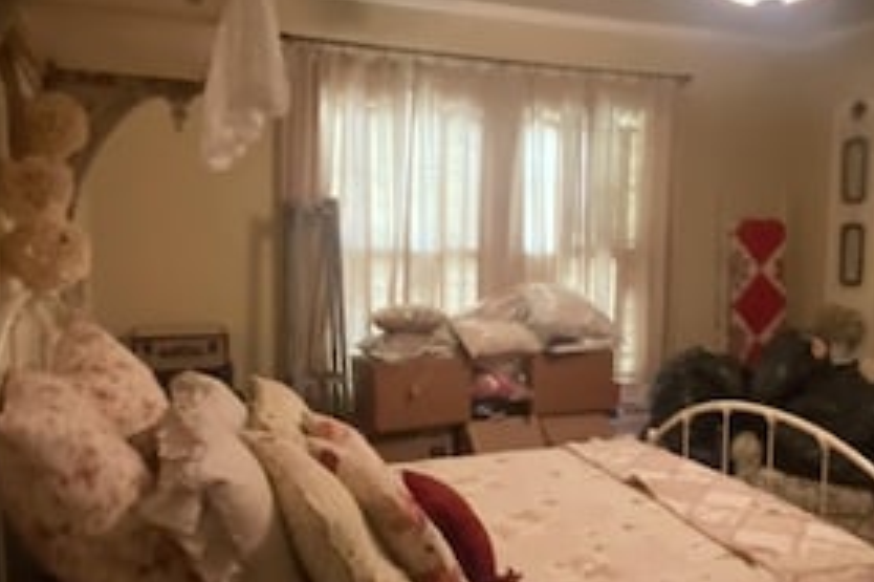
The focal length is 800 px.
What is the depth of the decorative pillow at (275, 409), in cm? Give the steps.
Edges: (246, 398), (314, 414)
Real span ≈ 17.3 cm
Apparent span = √((314 − 246)² + (414 − 398)²) = 70 px
Depth = focal length × real span / apparent span = 800 × 17.3 / 70 = 197.7 cm
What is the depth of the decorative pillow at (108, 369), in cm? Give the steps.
Edges: (58, 330), (160, 423)
Real span ≈ 31.3 cm
Apparent span = √((160 − 58)² + (423 − 330)²) = 138 px
Depth = focal length × real span / apparent span = 800 × 31.3 / 138 = 181.4 cm
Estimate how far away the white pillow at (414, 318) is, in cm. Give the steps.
Edges: (370, 318), (449, 318)
Real span ≈ 37.6 cm
Apparent span = 449 − 370 = 79 px
Depth = focal length × real span / apparent span = 800 × 37.6 / 79 = 380.8 cm
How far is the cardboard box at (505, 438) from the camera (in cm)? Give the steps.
Edges: (467, 438), (541, 429)
Real span ≈ 36.5 cm
Apparent span = √((541 − 467)² + (438 − 429)²) = 75 px
Depth = focal length × real span / apparent span = 800 × 36.5 / 75 = 389.3 cm
